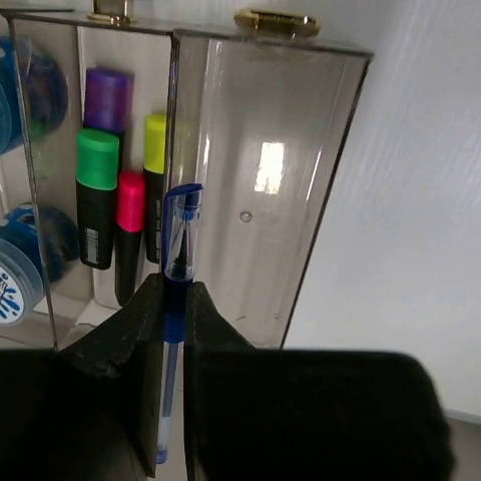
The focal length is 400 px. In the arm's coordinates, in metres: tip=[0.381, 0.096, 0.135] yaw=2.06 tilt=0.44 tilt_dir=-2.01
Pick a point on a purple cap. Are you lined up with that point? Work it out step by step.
Purple cap: at (107, 99)
Where the gripper would land: (237, 175)
Offset right in the picture ≈ -0.076 m
Offset up in the picture ≈ 0.046 m
Picture right, in the arm's axes = (cos(yaw), sin(yaw)) = (cos(2.06), sin(2.06)) = (-0.470, 0.883)
Picture up, in the arm's axes = (-sin(yaw), cos(yaw)) = (-0.883, -0.470)
Move = offset right × picture right + offset up × picture up = -0.076 × (-0.470, 0.883) + 0.046 × (-0.883, -0.470) = (-0.005, -0.089) m
Goal = tip + move = (0.381, 0.096) + (-0.005, -0.089) = (0.376, 0.007) m
Distance to move = √((-0.005)² + (-0.089)²) = 0.089 m
Lined up (within 0.02 m)? 0.089 ≥ 0.02, so no
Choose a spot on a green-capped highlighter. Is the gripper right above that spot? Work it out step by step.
Green-capped highlighter: at (96, 172)
Where the gripper would land: (237, 175)
Offset right in the picture ≈ -0.079 m
Offset up in the picture ≈ 0.006 m
Picture right, in the arm's axes = (cos(yaw), sin(yaw)) = (cos(2.06), sin(2.06)) = (-0.470, 0.883)
Picture up, in the arm's axes = (-sin(yaw), cos(yaw)) = (-0.883, -0.470)
Move = offset right × picture right + offset up × picture up = -0.079 × (-0.470, 0.883) + 0.006 × (-0.883, -0.470) = (0.032, -0.073) m
Goal = tip + move = (0.381, 0.096) + (0.032, -0.073) = (0.413, 0.023) m
Distance to move = √(0.032² + (-0.073)²) = 0.080 m
Lined up (within 0.02 m)? 0.080 ≥ 0.02, so no
